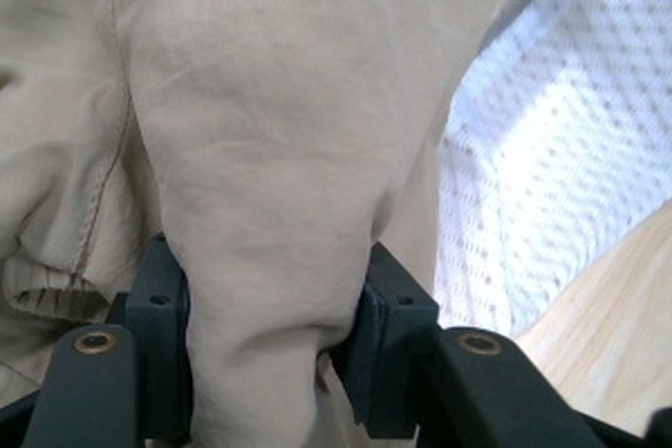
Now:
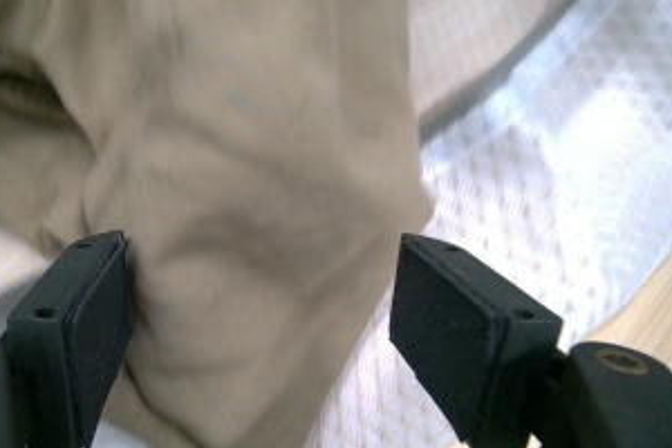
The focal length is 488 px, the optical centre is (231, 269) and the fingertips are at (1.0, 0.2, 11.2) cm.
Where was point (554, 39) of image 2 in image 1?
[510, 35]
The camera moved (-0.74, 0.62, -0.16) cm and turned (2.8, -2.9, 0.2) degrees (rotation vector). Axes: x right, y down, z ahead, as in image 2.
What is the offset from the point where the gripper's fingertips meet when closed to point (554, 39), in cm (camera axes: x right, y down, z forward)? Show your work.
Match in image 1: (510, 35)
Lens distortion: small
Corrected for the turn = (510, 35) rotated by (-2.8, 2.9, -0.2) degrees = (536, 56)
Shift in x = 536 - 554 = -18 px
Pixels from centre = 536 - 231 = 305 px
Depth = (focal length * move right - pixels from centre * move ahead) / shift = (488 * (-0.74) - 305 * (-0.16)) / (-18) = (-361.12 - (-48.8)) / (-18) = -312.32 / (-18) = 17.4 cm
Right of the camera ≈ 11.7 cm
Down from the camera ≈ -8.3 cm
Offset = (right, down, depth) - fingertips = (11.7, -8.3, 17.4) - (1.0, 0.2, 11.2) = (10.7, -8.5, 6.2) cm
Between the fingers? no
